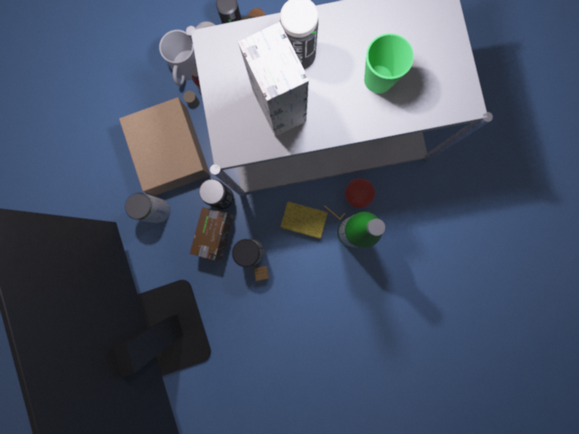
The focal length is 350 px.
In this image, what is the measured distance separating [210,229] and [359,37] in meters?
0.53

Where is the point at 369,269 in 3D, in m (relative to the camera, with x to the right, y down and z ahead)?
(0.210, 0.138, 0.915)

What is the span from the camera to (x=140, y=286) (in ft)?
3.04

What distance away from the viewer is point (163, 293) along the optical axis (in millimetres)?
915

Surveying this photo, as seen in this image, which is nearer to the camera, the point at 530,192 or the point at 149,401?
the point at 149,401

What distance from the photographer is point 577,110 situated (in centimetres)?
93.1

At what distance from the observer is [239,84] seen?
2.112 ft

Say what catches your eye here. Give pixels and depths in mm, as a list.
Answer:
- box (164, 147): 877 mm
- block (261, 273): 889 mm
- can (146, 207): 819 mm

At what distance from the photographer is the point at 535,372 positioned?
0.88 meters

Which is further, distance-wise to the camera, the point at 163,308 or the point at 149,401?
the point at 163,308

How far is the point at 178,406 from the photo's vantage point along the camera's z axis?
90.1 centimetres

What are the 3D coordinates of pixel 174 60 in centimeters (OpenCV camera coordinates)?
(-31.9, -43.6, 96.9)

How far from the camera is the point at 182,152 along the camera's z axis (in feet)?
2.87

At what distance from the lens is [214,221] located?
0.85m

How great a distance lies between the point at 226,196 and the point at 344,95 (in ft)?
1.22

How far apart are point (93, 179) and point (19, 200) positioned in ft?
0.70

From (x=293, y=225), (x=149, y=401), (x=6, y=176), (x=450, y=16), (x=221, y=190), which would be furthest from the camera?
(x=6, y=176)

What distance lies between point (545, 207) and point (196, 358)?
99.2cm
